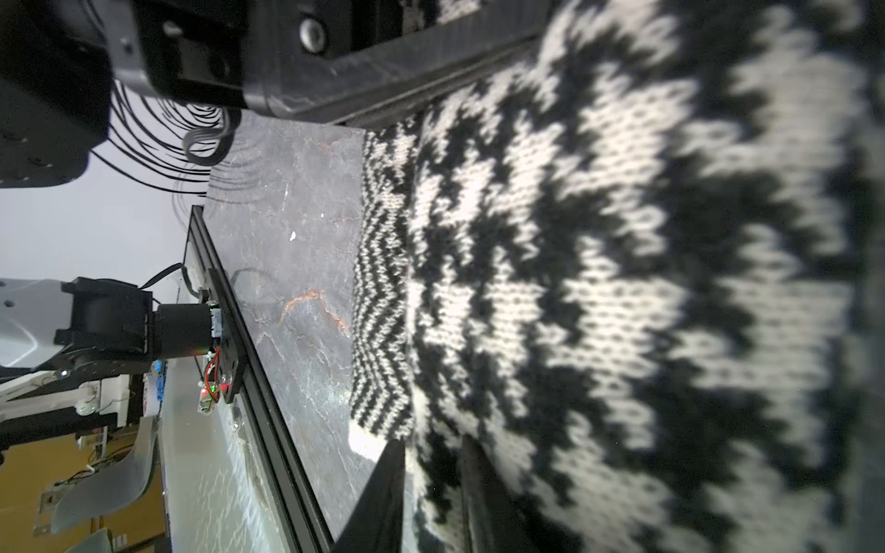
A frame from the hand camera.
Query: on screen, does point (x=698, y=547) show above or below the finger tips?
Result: Below.
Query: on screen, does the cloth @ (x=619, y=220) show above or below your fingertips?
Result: Above.
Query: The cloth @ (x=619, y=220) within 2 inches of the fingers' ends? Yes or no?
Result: No.
